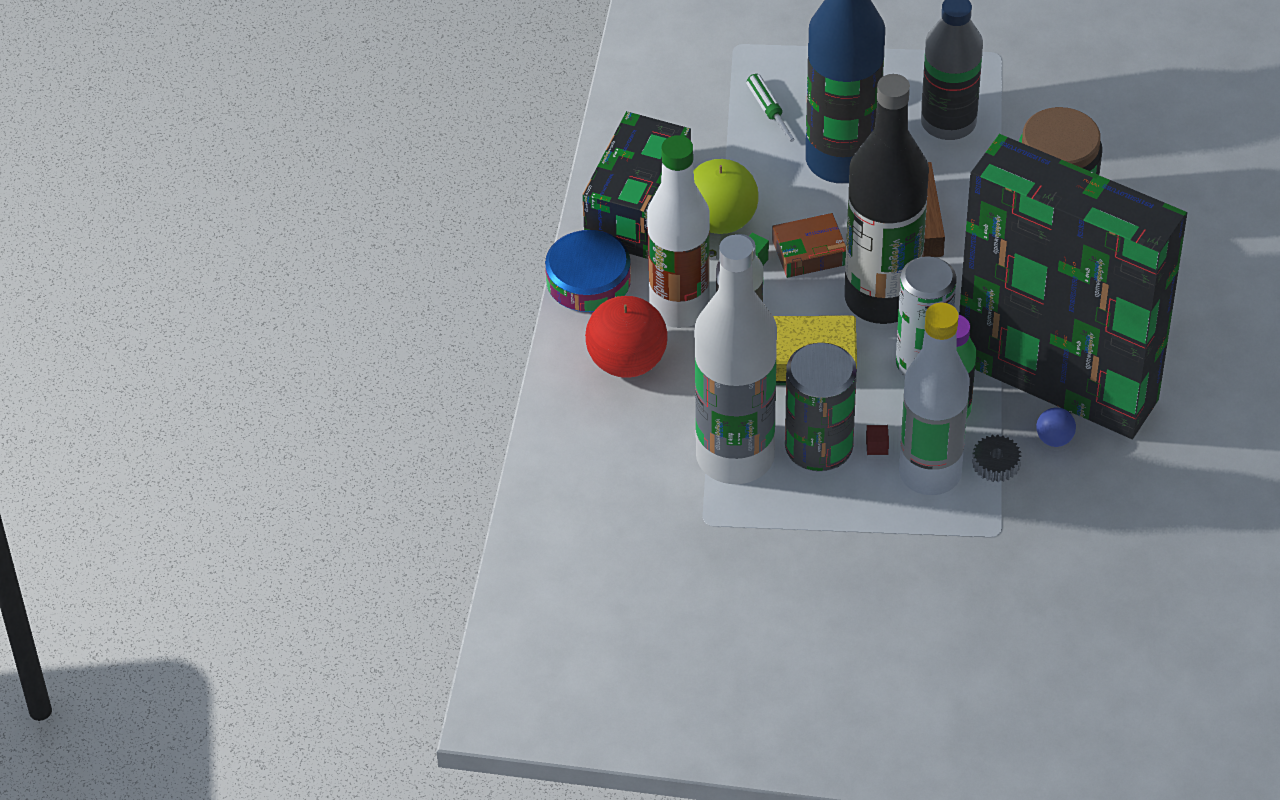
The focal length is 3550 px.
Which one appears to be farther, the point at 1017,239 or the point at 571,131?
the point at 571,131

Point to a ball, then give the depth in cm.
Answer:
(1056, 427), 339.3 cm

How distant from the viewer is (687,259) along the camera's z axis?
344.4 cm

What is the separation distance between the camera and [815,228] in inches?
140.54

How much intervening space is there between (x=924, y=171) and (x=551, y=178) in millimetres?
1514

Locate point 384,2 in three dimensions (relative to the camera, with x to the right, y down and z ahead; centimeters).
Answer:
(-36.4, -56.6, 506.3)

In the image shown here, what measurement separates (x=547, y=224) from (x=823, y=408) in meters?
1.517

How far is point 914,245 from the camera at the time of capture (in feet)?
11.299

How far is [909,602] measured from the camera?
10.859ft

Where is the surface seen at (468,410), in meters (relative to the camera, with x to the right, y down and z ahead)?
(-0.222, 0.014, 4.595)

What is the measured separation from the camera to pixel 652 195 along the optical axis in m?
3.537

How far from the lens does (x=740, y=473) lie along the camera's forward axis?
11.110ft

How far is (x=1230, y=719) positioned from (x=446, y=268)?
5.845ft

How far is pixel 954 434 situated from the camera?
3.322 m

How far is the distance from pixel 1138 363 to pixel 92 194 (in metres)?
1.950

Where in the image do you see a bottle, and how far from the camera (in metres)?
(678,239), 3.420 metres

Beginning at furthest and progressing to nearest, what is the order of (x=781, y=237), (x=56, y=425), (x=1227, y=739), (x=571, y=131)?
(x=571, y=131) → (x=56, y=425) → (x=781, y=237) → (x=1227, y=739)

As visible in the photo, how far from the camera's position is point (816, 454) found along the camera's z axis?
3.381 metres

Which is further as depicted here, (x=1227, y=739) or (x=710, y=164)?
(x=710, y=164)
